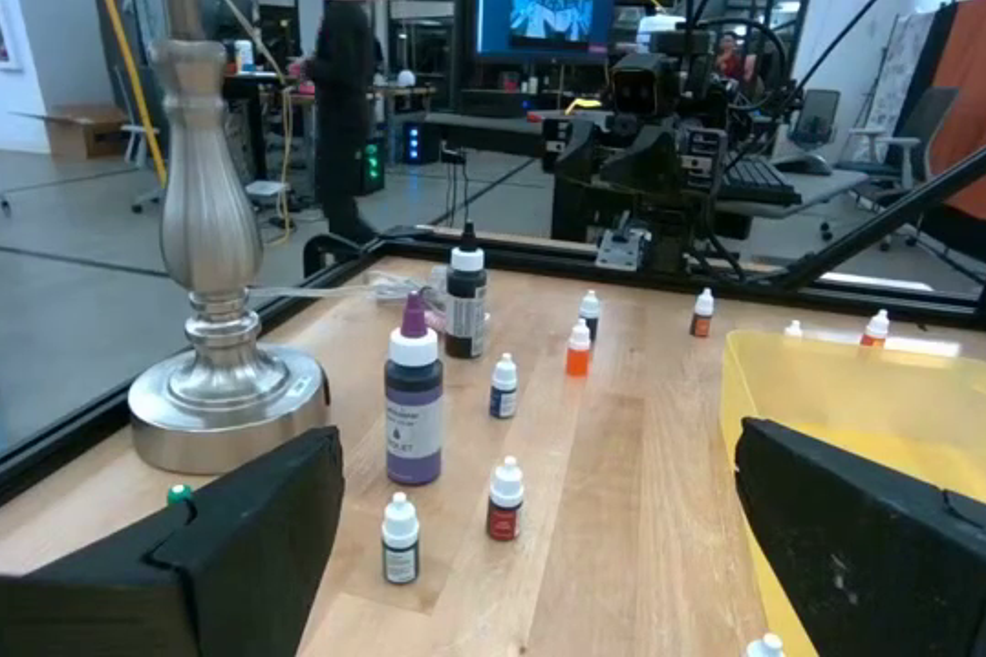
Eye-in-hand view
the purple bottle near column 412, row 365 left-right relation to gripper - Left.
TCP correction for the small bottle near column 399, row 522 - 0.05 metres left; 0.13 metres down.
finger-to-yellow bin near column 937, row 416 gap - 0.44 metres.
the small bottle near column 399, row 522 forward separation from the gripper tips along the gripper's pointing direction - 0.14 metres.
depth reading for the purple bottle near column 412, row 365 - 0.33 metres.
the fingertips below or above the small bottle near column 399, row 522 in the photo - Above.
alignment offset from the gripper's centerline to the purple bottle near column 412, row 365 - 0.05 metres left; 0.07 metres down.
